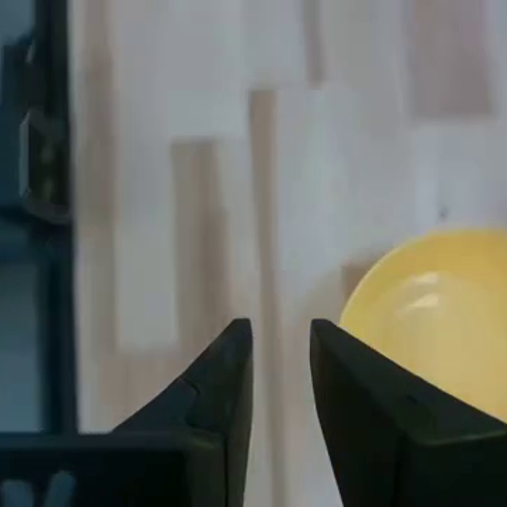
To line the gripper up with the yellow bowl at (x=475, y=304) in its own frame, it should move 4in to the right and 2in down.
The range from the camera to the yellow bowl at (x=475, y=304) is 9in.
